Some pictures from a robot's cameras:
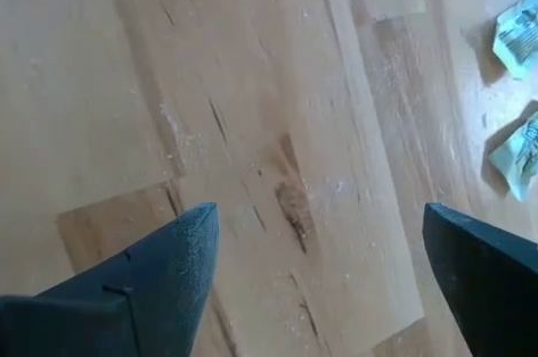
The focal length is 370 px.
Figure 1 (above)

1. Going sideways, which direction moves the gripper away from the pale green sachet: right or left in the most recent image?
left
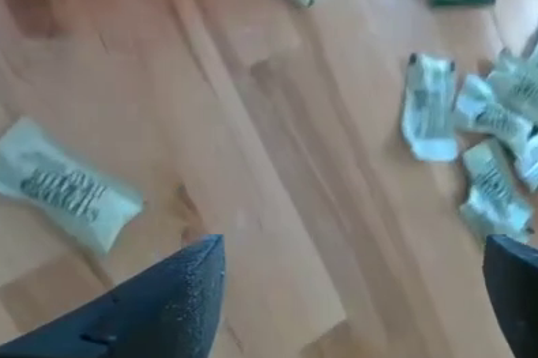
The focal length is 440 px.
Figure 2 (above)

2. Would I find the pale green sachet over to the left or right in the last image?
left
